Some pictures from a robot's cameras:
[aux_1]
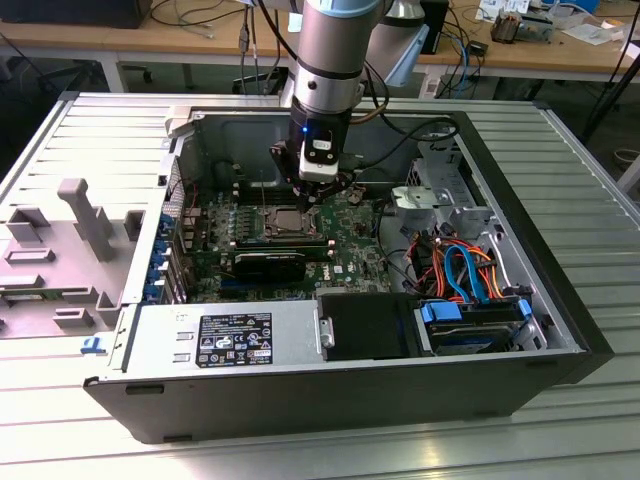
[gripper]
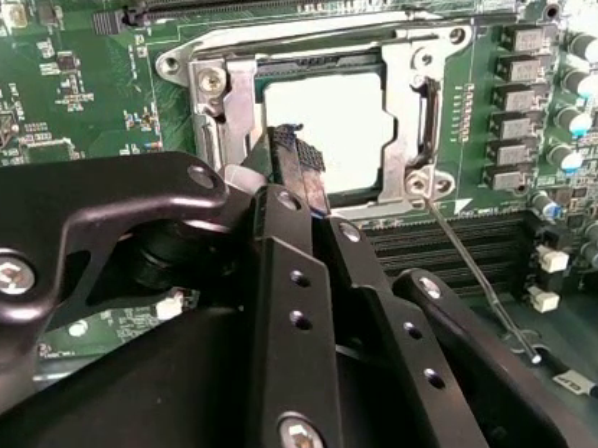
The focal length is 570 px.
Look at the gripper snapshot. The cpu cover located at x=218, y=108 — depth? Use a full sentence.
From where the picture was taken, the cpu cover located at x=218, y=108 is about 18.2 cm away.
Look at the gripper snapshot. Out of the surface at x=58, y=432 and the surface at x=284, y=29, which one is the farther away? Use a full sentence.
Between the surface at x=58, y=432 and the surface at x=284, y=29, the greater distance from the camera belongs to the surface at x=284, y=29.
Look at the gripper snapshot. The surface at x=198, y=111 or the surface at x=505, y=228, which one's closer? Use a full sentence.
Weighing the surface at x=505, y=228 against the surface at x=198, y=111 for camera distance, the nearer is the surface at x=198, y=111.
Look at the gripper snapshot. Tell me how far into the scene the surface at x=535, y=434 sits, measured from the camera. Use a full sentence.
The surface at x=535, y=434 has a depth from the camera of 9.7 cm.
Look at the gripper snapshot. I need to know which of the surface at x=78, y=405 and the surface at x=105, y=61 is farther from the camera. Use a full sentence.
Between the surface at x=78, y=405 and the surface at x=105, y=61, the more distant from the lens is the surface at x=105, y=61.
